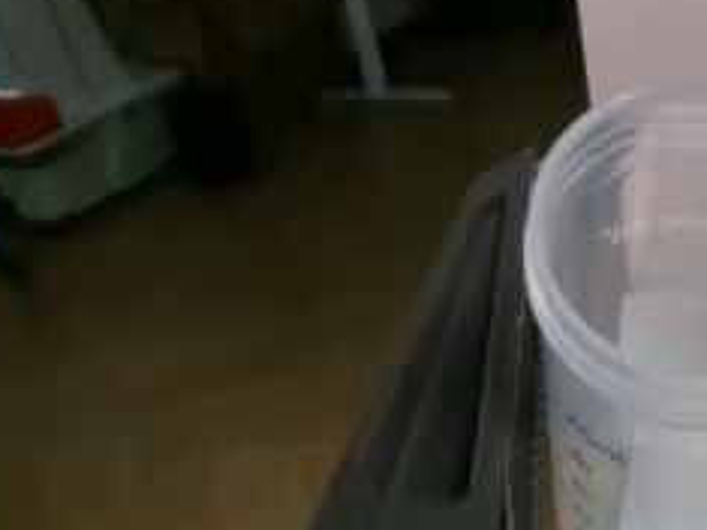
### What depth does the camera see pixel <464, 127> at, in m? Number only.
2.948

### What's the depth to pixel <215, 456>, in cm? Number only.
197.4

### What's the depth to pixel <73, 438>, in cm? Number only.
215.6

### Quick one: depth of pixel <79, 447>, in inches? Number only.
83.5

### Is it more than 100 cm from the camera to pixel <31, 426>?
Yes

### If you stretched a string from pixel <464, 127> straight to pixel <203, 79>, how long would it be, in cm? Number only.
84.7

